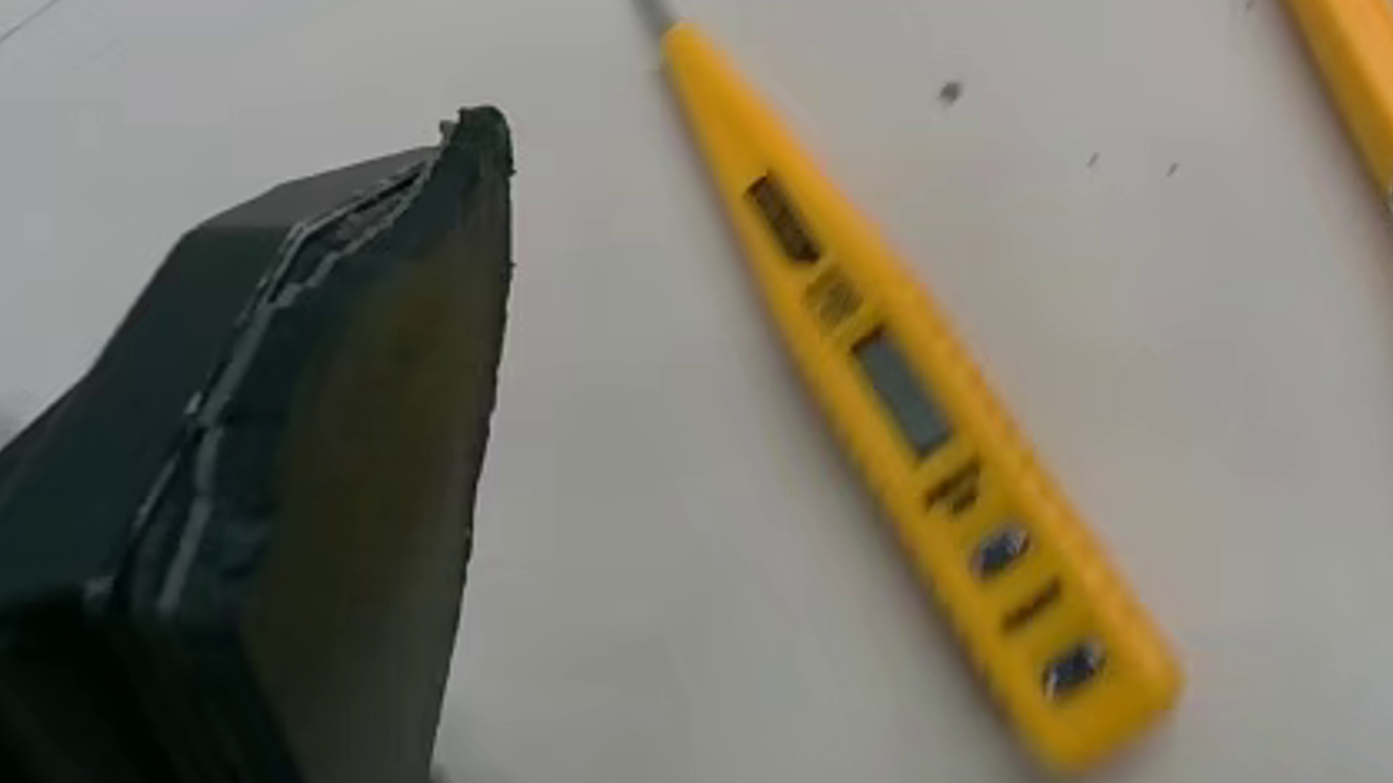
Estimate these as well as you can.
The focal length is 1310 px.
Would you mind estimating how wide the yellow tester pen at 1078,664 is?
1.8 centimeters
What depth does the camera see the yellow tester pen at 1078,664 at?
13.9 centimeters
